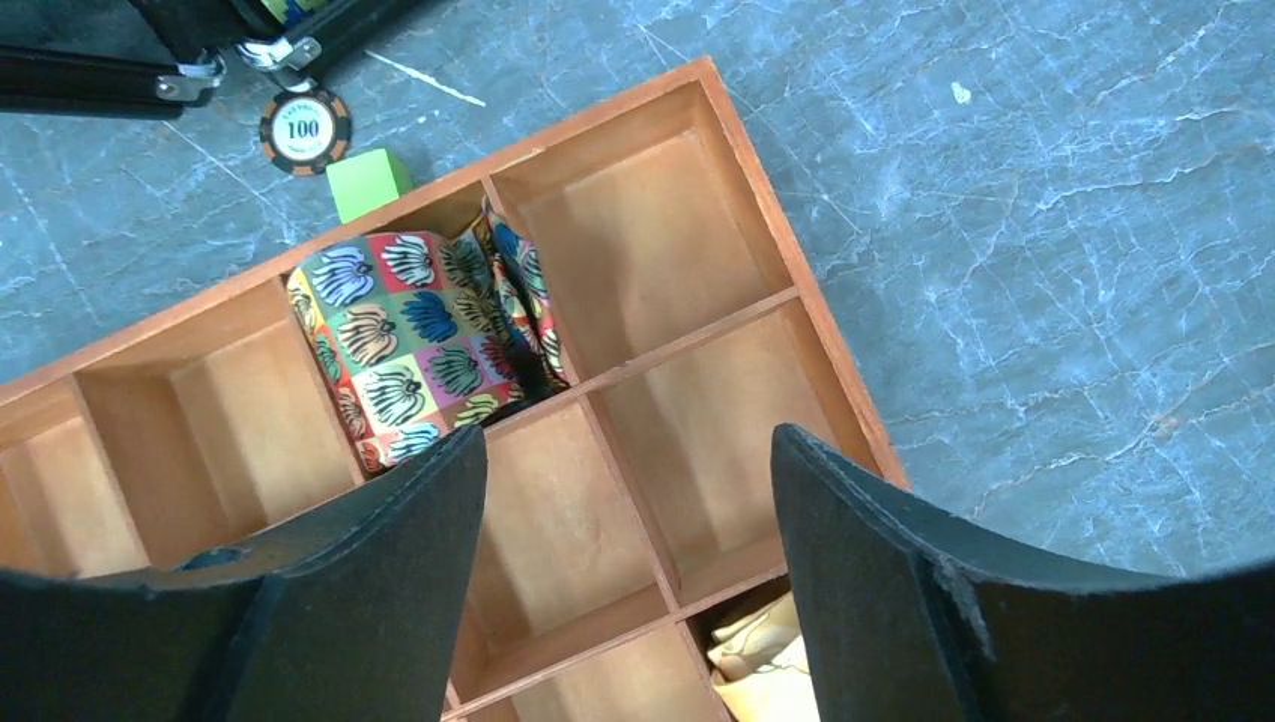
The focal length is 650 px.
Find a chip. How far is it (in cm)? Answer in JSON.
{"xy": [307, 131], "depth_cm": 27.7}
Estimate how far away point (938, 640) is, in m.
0.067
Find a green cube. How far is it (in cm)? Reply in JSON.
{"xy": [369, 179], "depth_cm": 25.4}
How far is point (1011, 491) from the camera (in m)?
0.262
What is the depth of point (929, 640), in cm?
6.9
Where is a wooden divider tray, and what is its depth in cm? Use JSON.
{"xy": [175, 444], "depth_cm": 26.6}
